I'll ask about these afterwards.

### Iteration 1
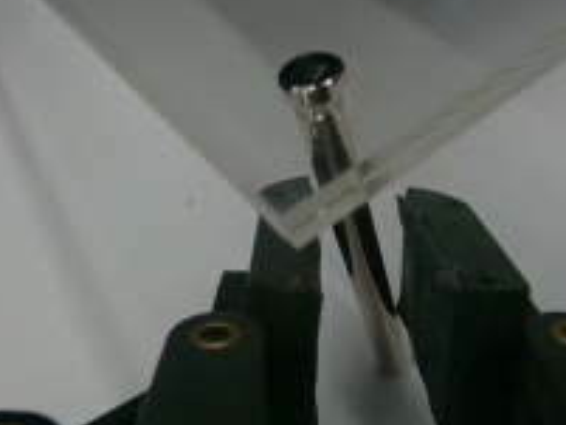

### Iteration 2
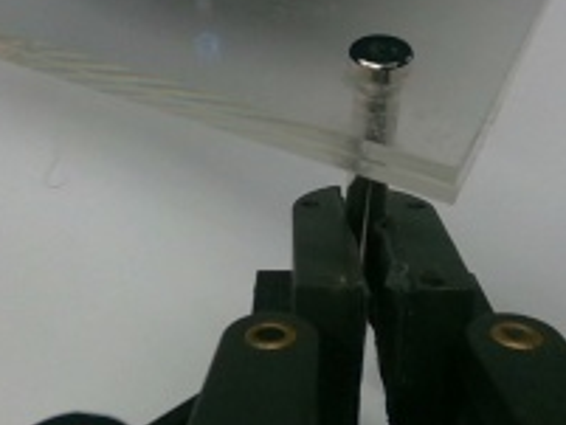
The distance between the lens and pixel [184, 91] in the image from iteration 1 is 17 cm.
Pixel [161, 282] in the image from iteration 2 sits 15 cm from the camera.
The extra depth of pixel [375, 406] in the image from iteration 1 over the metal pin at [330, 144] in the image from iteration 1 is 5 cm.
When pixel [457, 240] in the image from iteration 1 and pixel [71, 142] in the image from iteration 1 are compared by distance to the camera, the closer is pixel [457, 240] in the image from iteration 1.
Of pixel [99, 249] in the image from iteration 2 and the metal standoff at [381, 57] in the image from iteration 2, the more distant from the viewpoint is pixel [99, 249] in the image from iteration 2.
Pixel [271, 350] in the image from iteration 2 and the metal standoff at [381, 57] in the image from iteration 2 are 4 cm apart.
